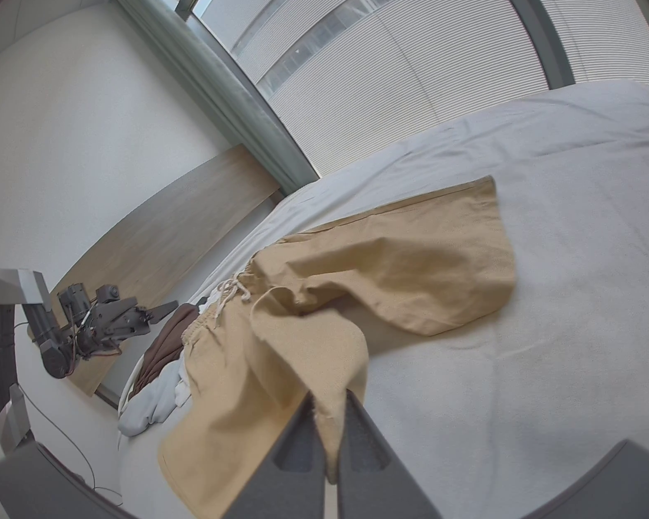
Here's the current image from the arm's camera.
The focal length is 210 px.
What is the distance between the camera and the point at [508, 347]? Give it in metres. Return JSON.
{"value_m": 0.106}

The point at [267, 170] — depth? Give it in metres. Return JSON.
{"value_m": 1.339}

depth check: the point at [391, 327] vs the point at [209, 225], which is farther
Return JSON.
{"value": "point at [209, 225]"}

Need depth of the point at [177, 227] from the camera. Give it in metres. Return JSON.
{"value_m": 0.914}

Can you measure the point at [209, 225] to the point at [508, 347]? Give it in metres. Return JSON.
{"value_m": 1.184}

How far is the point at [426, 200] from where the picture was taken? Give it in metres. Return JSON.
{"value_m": 0.304}

